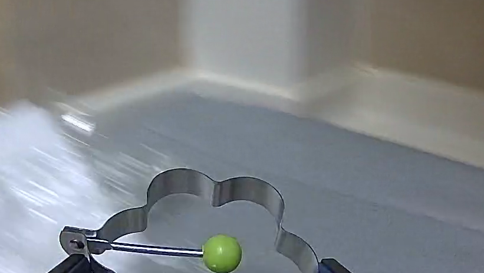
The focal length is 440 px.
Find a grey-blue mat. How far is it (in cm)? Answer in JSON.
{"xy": [414, 214], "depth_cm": 30.5}
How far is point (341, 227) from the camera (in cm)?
30.2
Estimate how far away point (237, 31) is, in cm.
46.2
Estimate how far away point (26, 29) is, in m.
0.367
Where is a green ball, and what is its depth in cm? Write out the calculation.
Position in the image: (222, 253)
Edge pixels: (203, 253), (242, 255)
Size in the image = √((242 − 203)² + (255 − 253)²) = 39 px
True size ≈ 1.3 cm
Depth = focal length × true size / size in the image = 440 × 1.3 / 39 = 14.7 cm
